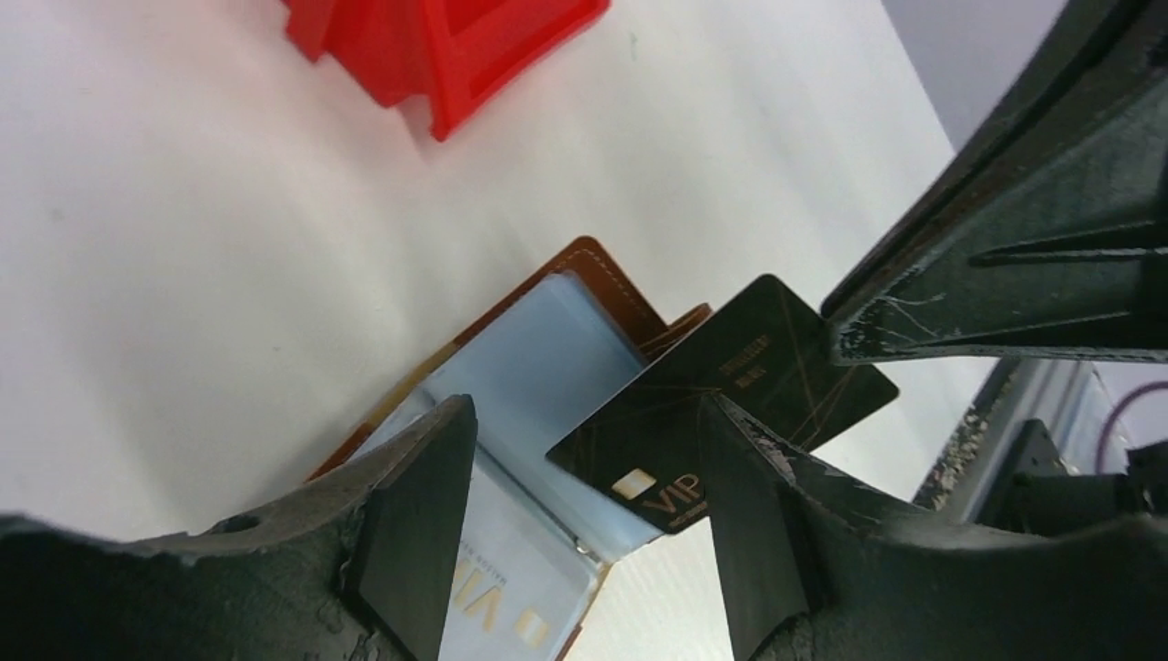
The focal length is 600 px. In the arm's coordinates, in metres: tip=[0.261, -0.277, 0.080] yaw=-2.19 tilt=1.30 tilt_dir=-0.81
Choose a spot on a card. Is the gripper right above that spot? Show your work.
Card: at (752, 357)
Spot straight below the gripper: (489, 442)
Error right in the picture ≈ 0.031 m
Error up in the picture ≈ 0.010 m
Picture right, in the arm's axes = (cos(yaw), sin(yaw)) = (cos(-2.19), sin(-2.19)) = (-0.580, -0.814)
Picture up, in the arm's axes = (-sin(yaw), cos(yaw)) = (0.814, -0.580)
Move = error right × picture right + error up × picture up = 0.031 × (-0.580, -0.814) + 0.010 × (0.814, -0.580) = (-0.010, -0.031) m
Goal = tip + move = (0.261, -0.277) + (-0.010, -0.031) = (0.251, -0.308) m
Length of the move = √((-0.010)² + (-0.031)²) = 0.033 m
Lined up (within 0.02 m)? 0.033 ≥ 0.02, so no
